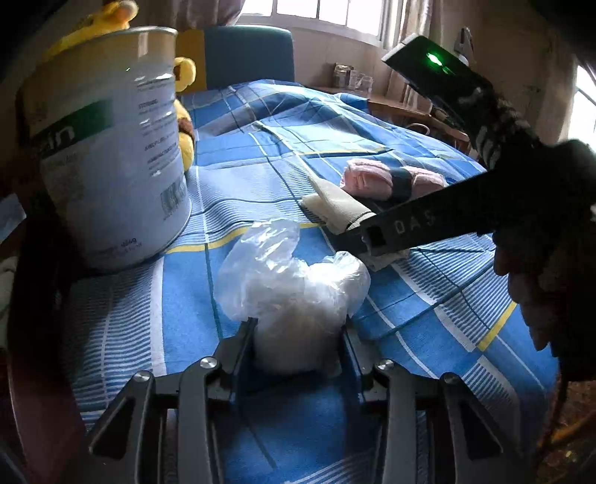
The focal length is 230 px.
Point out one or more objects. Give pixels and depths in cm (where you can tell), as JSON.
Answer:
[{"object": "tall white tin", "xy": [108, 149]}, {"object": "blue checked cloth", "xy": [428, 298], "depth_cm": 14.4}, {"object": "blue chair", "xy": [249, 56]}, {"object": "gauze roll", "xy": [335, 204], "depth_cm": 18.4}]

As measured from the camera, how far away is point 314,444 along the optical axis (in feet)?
0.260

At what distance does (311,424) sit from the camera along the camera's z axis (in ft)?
0.284

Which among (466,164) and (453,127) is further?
(453,127)

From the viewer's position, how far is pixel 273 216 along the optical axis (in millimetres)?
196

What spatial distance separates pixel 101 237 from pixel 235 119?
0.443m

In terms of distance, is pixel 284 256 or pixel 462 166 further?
pixel 462 166

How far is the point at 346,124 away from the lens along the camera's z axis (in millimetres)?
409

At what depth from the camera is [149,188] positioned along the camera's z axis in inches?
4.99

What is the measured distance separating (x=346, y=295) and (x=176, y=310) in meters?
0.099

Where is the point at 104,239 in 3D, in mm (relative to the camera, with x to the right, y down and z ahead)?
(-135, -14, 119)

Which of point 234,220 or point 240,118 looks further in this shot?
point 240,118

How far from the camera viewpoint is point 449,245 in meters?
0.191

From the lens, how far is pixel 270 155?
29.0cm

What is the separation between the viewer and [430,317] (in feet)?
0.429

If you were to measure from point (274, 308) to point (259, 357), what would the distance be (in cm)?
2.6

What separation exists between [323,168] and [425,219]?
0.222m

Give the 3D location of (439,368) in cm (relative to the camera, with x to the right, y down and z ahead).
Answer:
(8.3, 6.2, 10.2)
